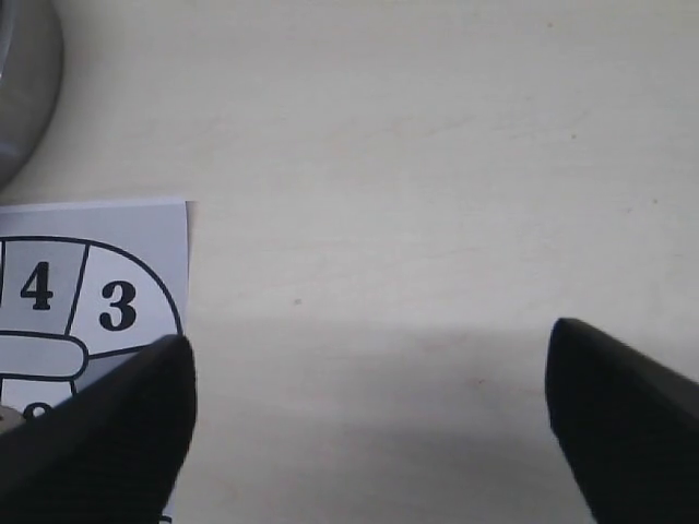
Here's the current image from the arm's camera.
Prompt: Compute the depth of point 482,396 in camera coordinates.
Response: About 20.6 cm.

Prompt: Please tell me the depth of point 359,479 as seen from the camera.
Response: About 21.2 cm.

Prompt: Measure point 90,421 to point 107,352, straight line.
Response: About 18.7 cm.

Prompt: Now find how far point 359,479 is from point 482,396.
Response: About 5.8 cm.

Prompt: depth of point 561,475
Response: About 19.6 cm.

